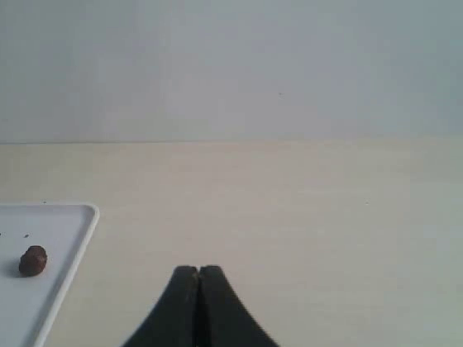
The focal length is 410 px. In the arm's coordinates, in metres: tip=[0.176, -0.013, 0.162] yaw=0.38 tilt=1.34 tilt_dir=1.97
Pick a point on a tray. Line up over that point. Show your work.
Tray: at (9, 331)
Spot straight below the gripper: below the picture
Gap right in the picture ≈ -0.171 m
Gap up in the picture ≈ 0.141 m
Picture right, in the arm's axes = (cos(yaw), sin(yaw)) = (cos(0.38), sin(0.38)) = (0.929, 0.371)
Picture up, in the arm's axes = (-sin(yaw), cos(yaw)) = (-0.371, 0.929)
Move = gap right · picture right + gap up · picture up = -0.171 · (0.929, 0.371) + 0.141 · (-0.371, 0.929) = (-0.211, 0.068) m
Target = tip + move = (0.176, -0.013) + (-0.211, 0.068) = (-0.035, 0.055) m
Distance to move = √((-0.211)² + 0.068²) = 0.222 m
Lined up before moving (within 0.02 m)? 0.222 ≥ 0.02, so no
